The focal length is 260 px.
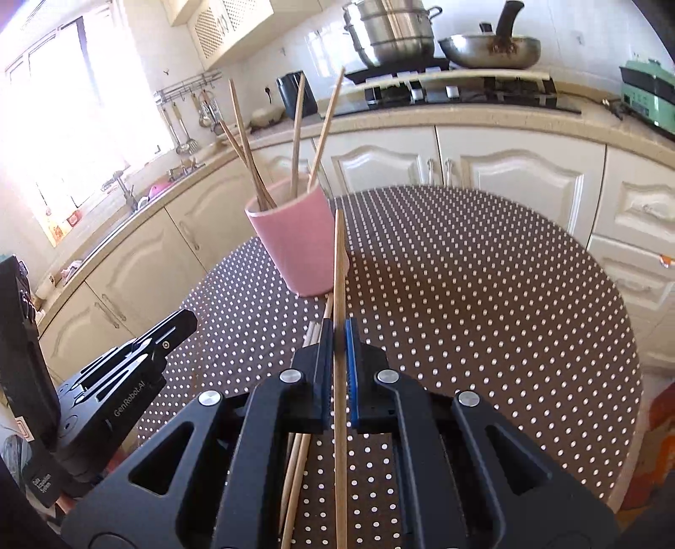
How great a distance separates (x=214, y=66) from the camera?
3.594 feet

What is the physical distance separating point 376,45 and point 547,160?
56.7cm

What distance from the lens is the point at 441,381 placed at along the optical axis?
169 millimetres

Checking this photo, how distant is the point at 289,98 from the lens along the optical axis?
98.5 centimetres

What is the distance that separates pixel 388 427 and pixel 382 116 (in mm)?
645

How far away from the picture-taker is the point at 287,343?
0.794 feet

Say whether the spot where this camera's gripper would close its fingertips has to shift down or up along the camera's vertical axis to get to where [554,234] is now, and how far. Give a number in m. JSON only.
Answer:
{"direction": "up", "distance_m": 0.068}

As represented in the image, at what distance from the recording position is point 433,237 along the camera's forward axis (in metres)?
0.300

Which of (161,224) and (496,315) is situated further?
(161,224)

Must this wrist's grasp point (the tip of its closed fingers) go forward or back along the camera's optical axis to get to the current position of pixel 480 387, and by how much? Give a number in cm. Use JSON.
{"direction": "forward", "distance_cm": 2.4}

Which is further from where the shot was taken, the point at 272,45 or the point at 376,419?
the point at 272,45

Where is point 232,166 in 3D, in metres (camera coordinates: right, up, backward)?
(-0.448, 0.392, -0.969)

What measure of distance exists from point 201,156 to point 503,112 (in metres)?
1.299

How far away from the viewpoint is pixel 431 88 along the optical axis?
0.568m

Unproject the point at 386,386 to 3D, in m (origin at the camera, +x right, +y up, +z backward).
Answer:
(0.014, -0.038, -0.072)

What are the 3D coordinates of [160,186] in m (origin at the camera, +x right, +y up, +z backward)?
(-0.818, 0.334, -0.944)

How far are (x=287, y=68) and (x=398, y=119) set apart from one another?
1102 millimetres

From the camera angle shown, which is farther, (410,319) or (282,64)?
(282,64)

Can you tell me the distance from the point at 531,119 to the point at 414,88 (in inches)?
13.31

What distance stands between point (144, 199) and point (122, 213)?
24.6cm

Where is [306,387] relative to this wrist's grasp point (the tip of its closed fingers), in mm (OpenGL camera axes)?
(-12, -4, 54)

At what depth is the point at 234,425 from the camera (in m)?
0.061

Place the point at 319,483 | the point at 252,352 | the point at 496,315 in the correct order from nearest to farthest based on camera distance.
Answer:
1. the point at 319,483
2. the point at 496,315
3. the point at 252,352

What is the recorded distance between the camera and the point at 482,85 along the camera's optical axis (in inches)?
21.49

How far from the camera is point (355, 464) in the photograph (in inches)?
5.44

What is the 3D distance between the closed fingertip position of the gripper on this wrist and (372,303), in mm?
125

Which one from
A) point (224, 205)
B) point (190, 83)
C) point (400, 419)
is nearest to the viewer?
point (400, 419)
